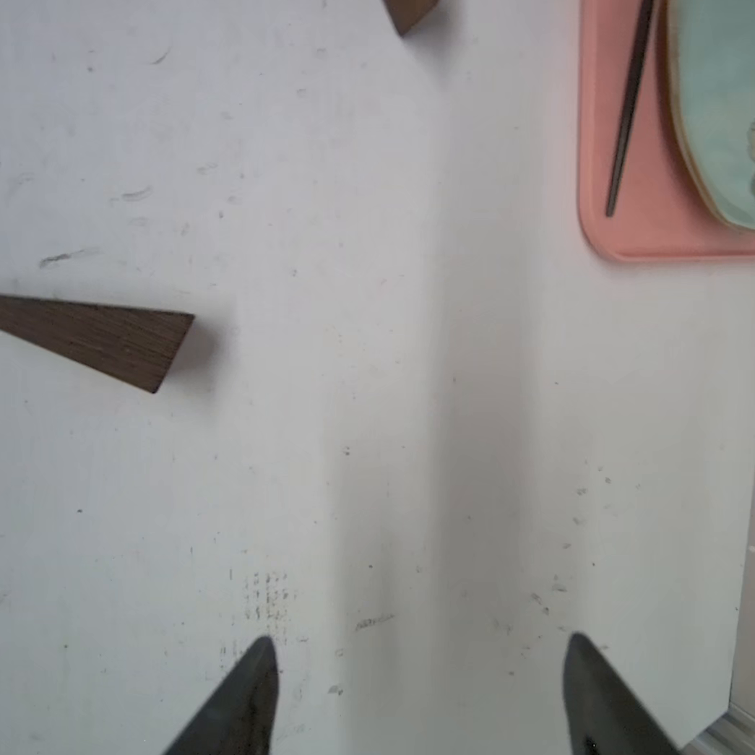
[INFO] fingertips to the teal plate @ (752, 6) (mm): 403
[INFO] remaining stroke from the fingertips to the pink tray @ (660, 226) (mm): 249
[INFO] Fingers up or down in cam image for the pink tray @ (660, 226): up
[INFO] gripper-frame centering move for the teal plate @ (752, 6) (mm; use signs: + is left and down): (-205, -149)
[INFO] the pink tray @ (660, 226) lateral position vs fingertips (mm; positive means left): -144
